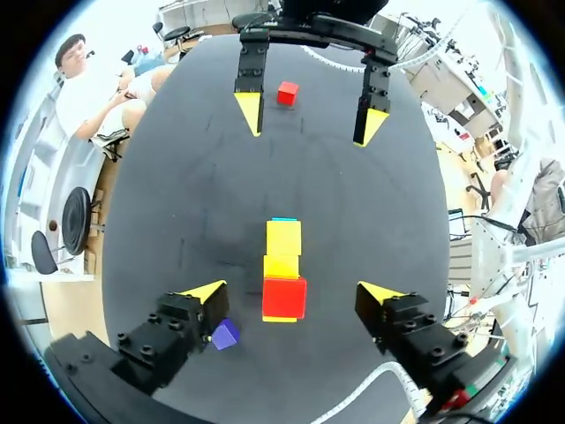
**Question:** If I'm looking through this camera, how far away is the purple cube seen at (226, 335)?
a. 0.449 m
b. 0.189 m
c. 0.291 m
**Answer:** b

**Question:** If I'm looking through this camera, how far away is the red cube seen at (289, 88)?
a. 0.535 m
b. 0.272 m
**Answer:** b

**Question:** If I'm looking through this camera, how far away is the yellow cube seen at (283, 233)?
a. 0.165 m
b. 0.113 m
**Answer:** a

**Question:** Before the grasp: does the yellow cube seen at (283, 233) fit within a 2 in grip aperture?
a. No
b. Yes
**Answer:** b

